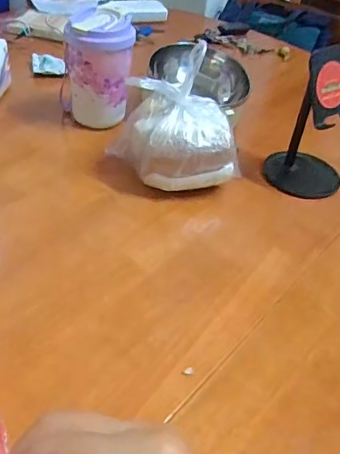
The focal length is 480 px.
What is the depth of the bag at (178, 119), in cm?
54.2
